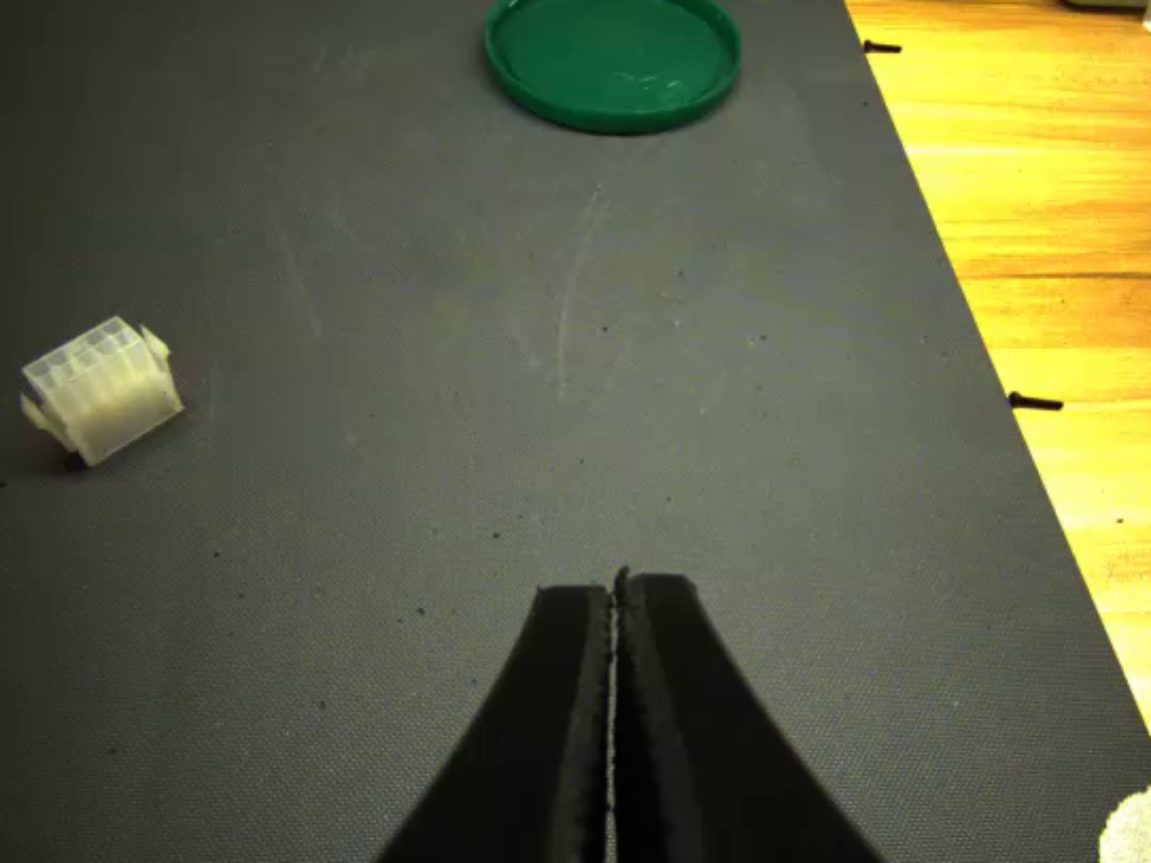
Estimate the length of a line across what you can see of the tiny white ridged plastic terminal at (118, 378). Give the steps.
Physical size ≈ 3.6 cm
Edges: (40, 428), (168, 348)
Apparent size = sqrt((168 - 40)^2 + (428 - 348)^2) = 151 px
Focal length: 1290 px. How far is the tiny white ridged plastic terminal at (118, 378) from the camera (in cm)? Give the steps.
Distance = focal length * physical size / apparent size = 1290 * 3.6 / 151 = 30.8 cm
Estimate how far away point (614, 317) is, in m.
0.361
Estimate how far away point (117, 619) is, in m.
0.291
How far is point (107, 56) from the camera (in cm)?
40.4
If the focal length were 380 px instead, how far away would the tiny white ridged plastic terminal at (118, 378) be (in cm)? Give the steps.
Distance = focal length * physical size / apparent size = 380 * 3.6 / 151 = 9.1 cm
